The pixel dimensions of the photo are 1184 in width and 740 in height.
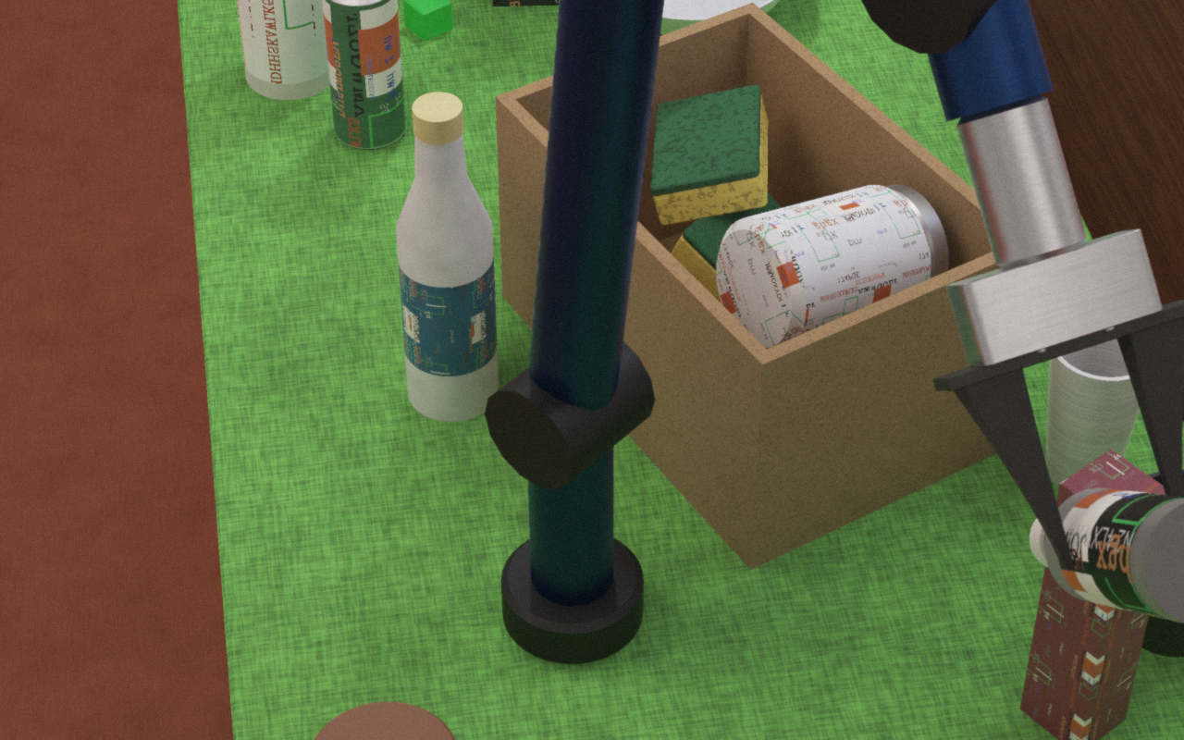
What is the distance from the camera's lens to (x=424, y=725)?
1258 millimetres

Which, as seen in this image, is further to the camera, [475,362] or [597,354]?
[475,362]

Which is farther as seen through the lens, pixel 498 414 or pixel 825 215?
pixel 825 215

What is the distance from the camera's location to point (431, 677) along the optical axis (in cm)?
145.0

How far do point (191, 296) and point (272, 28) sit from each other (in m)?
1.16

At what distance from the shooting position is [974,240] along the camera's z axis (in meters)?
1.52

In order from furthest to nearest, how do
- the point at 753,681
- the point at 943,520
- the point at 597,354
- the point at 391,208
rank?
1. the point at 391,208
2. the point at 943,520
3. the point at 753,681
4. the point at 597,354

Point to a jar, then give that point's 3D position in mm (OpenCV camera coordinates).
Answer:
(827,259), at (139, -65, 1465)

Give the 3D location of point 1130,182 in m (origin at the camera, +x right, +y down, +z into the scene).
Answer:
(0.483, -0.168, 2.218)

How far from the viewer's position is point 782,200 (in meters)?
1.71

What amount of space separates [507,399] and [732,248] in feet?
0.72

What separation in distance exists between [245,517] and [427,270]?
0.19 m

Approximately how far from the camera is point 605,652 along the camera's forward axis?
145.2cm

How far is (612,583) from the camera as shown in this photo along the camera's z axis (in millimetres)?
1457

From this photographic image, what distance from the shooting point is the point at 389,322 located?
5.518 ft

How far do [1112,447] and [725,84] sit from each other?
368mm

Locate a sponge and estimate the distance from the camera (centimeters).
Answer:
[710,155], 157.0 centimeters

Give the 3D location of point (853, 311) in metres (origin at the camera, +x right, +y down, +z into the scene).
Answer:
(0.157, -0.035, 1.484)

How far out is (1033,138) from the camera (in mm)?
1096
